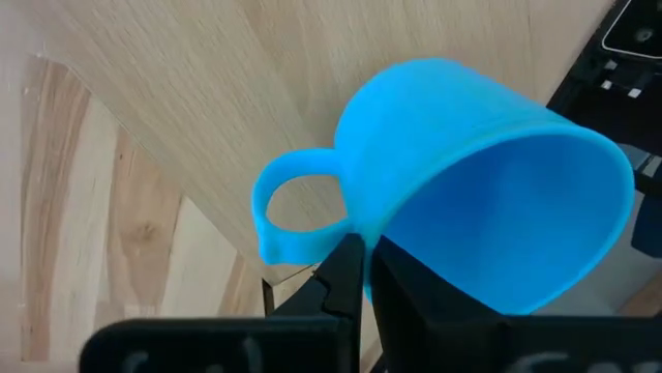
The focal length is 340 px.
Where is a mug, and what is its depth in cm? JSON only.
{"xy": [488, 184], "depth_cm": 15.2}
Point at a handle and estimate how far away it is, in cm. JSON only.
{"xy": [293, 248], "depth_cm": 11.2}
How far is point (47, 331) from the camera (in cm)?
24.7
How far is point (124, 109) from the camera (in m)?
0.14
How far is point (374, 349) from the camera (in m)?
0.36
